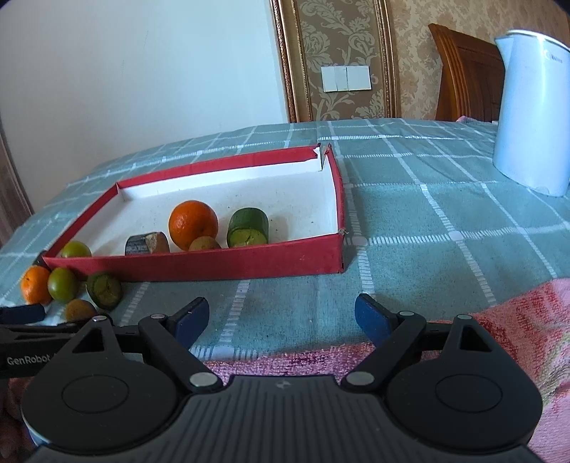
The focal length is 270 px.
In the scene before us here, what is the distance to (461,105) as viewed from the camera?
717 mm

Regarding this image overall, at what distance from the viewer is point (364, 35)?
2.120 ft

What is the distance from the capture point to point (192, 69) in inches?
27.70

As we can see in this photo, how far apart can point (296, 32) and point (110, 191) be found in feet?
2.23

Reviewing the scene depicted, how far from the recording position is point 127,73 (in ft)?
2.15

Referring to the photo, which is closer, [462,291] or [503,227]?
[462,291]

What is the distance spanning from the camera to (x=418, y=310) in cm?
14.3

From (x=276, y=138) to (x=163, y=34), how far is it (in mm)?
610

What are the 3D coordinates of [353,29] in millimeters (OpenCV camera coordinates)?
(225, -659, 631)

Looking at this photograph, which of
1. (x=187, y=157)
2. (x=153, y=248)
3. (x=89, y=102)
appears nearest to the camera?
(x=153, y=248)

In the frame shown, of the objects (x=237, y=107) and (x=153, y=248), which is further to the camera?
(x=237, y=107)

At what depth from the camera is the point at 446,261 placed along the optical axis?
17.0 centimetres

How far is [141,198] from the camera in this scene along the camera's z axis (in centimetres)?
34.2

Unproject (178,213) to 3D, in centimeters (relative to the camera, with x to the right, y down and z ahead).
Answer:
(-8.4, -1.9, 20.3)

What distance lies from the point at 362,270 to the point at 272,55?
2.712 feet

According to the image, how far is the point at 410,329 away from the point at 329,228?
5.82 inches

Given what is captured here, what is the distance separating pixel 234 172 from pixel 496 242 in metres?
0.30

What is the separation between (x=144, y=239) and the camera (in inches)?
7.35

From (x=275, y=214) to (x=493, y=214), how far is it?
0.23m

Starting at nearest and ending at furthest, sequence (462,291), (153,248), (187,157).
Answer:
(462,291) < (153,248) < (187,157)

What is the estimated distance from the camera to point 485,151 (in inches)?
13.71

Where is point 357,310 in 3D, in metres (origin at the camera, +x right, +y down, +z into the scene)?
(0.042, 0.041, 0.142)

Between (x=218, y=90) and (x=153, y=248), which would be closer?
(x=153, y=248)
